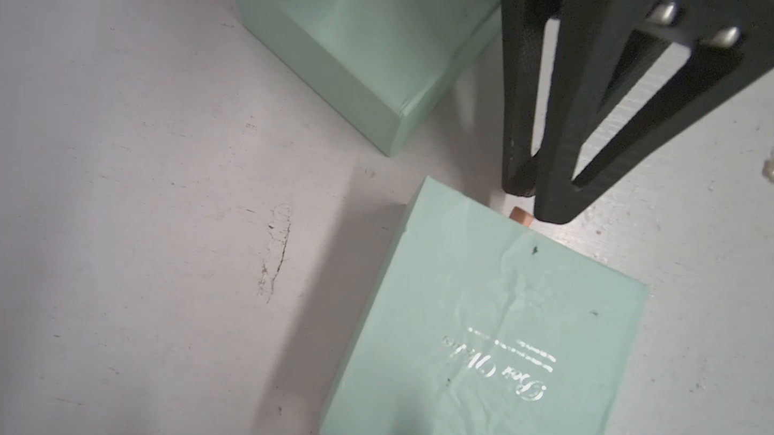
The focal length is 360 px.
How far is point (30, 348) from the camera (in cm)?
14.6
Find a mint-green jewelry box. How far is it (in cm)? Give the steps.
Pixel: (484, 363)
Edges: (367, 303), (607, 416)
Apparent size = sqrt((607 - 367)^2 + (416 - 303)^2) = 265 px
Actual size: about 9.0 cm
Distance = focal length * actual size / apparent size = 360 * 9.0 / 265 = 12.2 cm
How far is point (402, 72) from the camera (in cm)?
13.6
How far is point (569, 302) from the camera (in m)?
0.13
